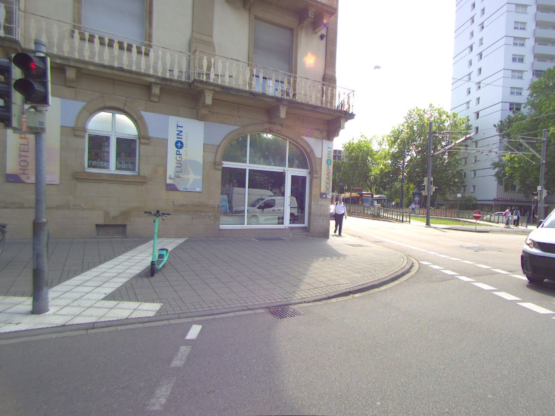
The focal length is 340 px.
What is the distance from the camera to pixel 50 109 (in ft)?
30.4

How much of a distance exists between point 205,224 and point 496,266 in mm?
8520

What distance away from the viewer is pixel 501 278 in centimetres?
711

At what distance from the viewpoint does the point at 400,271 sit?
303 inches

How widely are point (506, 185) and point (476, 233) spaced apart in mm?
51552

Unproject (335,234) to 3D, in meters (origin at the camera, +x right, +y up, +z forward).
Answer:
(2.64, -1.15, 15.20)

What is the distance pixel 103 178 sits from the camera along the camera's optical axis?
9877 mm

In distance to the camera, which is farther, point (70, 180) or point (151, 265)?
point (70, 180)

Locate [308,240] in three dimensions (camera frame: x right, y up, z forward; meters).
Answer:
(1.07, -1.06, 11.64)

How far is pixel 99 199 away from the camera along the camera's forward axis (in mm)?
9897

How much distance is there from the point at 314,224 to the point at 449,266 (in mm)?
5793

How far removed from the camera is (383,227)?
21450 mm

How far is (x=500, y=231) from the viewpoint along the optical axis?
19.7m

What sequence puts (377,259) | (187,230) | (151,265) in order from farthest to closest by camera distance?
(187,230) → (377,259) → (151,265)

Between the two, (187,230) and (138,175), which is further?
(187,230)

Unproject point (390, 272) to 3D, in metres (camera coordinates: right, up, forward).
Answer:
(2.47, -1.35, 7.35)

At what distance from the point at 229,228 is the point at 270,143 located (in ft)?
11.0

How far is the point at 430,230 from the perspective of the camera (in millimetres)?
20311

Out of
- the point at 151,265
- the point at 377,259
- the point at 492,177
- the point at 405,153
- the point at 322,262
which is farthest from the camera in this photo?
the point at 405,153

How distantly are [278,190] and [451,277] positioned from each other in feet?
51.2

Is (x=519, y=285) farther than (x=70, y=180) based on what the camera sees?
No

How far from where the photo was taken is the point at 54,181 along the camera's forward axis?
30.8ft

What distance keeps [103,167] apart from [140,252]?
346cm
